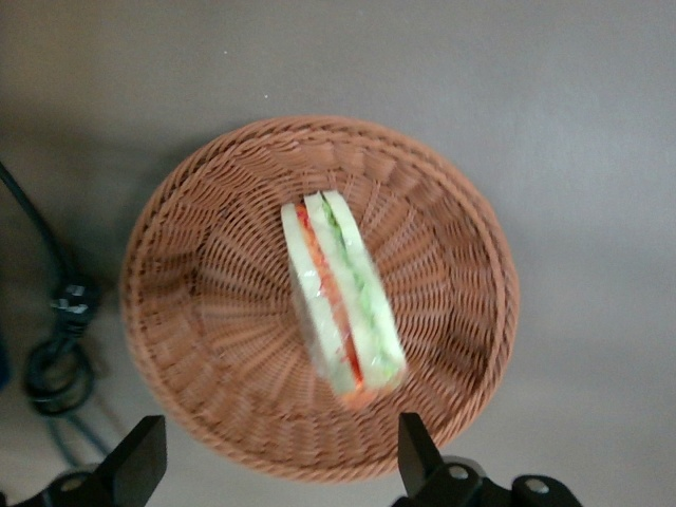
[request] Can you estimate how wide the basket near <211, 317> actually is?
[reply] 28.6 cm
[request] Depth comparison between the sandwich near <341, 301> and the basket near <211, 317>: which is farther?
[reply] The basket
